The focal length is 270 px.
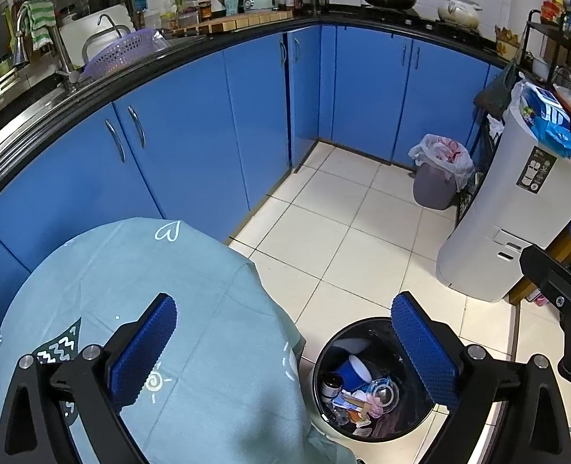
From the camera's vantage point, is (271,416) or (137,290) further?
(137,290)

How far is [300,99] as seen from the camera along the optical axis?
1.166m

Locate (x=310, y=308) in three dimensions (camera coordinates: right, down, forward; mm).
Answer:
(89, 274, 933)

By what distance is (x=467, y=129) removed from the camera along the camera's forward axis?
1.032 metres

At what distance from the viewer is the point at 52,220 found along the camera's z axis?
0.407 m

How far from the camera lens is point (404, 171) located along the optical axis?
1.414m

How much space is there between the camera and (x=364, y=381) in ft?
1.725

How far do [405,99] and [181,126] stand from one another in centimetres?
105.1

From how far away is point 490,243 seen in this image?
706 millimetres

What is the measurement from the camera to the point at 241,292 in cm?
32.4

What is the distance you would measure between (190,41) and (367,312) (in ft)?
3.504

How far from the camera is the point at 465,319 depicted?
844mm

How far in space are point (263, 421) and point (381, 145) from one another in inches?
57.18

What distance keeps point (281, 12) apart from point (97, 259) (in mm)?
1048

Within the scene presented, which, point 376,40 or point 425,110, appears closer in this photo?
point 376,40

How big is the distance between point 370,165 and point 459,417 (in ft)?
5.041

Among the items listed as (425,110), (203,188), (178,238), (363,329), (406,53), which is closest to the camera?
(178,238)

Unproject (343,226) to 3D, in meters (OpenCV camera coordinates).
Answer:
(0.257, -0.024, 1.173)

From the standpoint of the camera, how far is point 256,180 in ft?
3.723

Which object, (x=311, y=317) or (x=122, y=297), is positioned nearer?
(x=122, y=297)

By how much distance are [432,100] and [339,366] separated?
1.201m

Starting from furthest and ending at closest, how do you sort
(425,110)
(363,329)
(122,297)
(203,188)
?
(425,110)
(203,188)
(363,329)
(122,297)

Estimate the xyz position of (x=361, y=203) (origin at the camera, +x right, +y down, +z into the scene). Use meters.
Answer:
(0.370, -0.137, 1.264)
